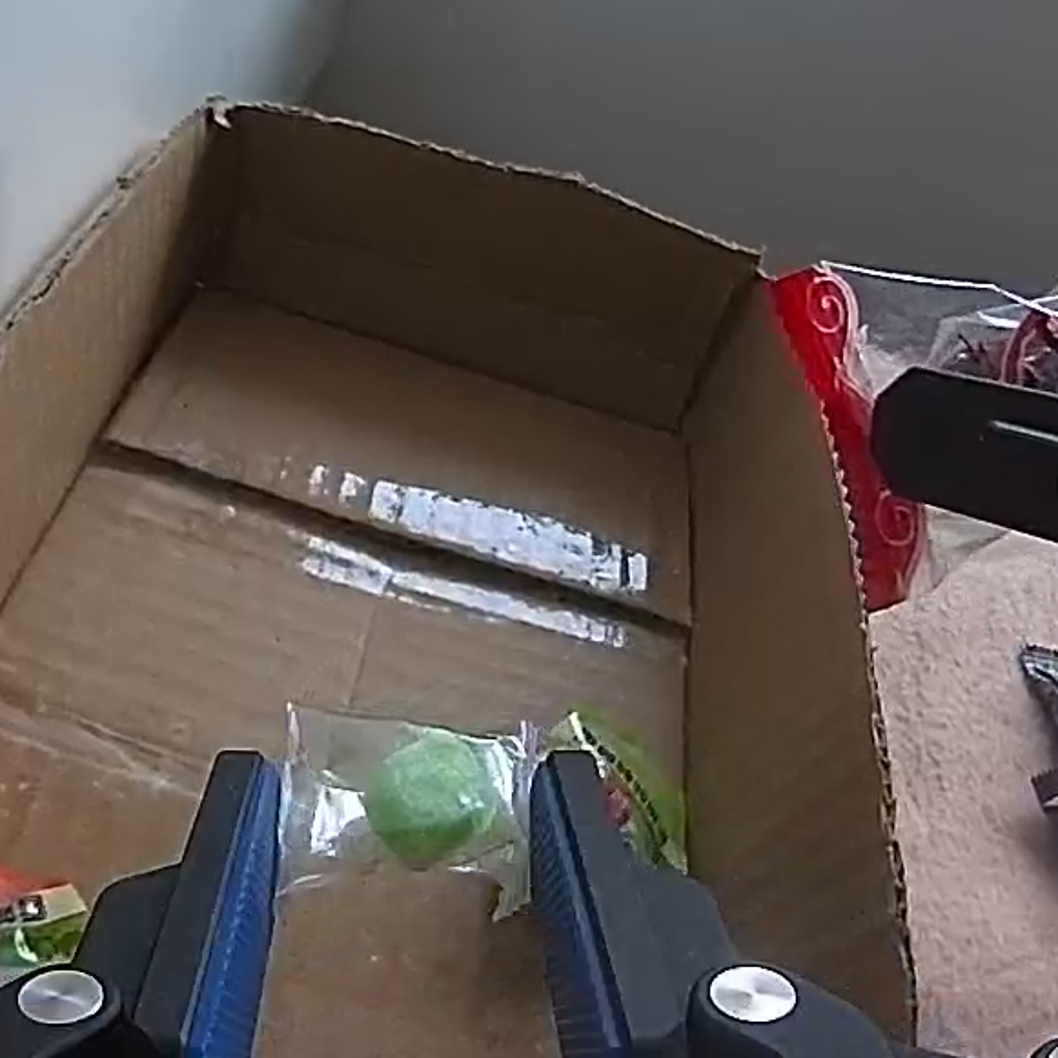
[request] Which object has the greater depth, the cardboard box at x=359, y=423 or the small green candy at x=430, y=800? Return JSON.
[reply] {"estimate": "cardboard box"}
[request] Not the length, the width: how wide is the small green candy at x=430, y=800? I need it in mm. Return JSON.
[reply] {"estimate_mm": 15}
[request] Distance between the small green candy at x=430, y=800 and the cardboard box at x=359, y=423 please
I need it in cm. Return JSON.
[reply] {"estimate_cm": 18.2}
